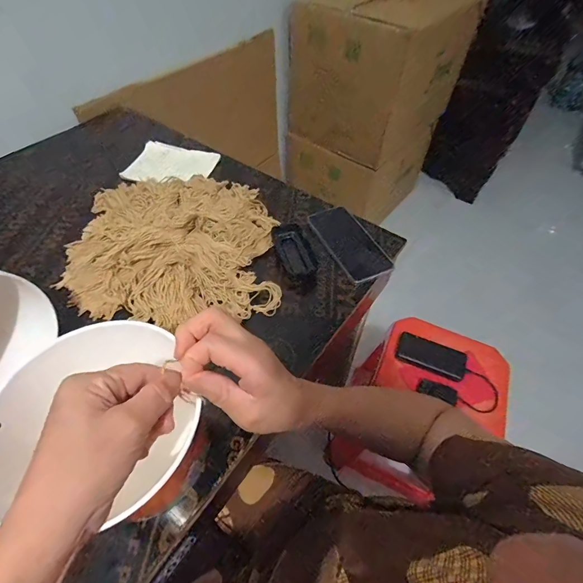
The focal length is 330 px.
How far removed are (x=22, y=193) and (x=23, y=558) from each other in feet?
2.25

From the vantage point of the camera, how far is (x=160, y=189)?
0.60 metres

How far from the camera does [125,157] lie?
0.70 m

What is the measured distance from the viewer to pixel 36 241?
1.857 feet

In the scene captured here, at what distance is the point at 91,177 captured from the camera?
0.67 metres

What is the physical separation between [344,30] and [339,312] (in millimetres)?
1010

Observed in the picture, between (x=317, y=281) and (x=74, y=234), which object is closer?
(x=317, y=281)

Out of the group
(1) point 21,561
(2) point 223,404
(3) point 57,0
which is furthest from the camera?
(3) point 57,0

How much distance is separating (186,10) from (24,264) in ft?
2.28

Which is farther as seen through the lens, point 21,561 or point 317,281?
point 317,281

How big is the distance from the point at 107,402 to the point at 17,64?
1.18 meters

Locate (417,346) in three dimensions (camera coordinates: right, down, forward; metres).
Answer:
(0.322, 0.140, 0.845)

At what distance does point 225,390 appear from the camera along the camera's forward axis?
0.26 meters

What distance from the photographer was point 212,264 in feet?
1.62

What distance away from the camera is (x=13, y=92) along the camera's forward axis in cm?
95.8

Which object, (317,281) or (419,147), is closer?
(317,281)

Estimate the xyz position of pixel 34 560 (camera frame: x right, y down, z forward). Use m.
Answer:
(-0.129, 0.135, 0.166)

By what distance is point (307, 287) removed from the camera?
51.2cm

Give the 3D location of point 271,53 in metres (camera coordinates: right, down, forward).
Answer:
(-0.071, -0.852, 1.189)

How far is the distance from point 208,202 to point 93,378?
41.0 cm

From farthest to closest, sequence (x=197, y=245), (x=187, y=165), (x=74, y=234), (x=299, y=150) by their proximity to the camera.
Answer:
(x=299, y=150), (x=187, y=165), (x=74, y=234), (x=197, y=245)

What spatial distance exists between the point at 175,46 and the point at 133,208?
0.57 metres

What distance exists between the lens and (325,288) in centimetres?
50.8
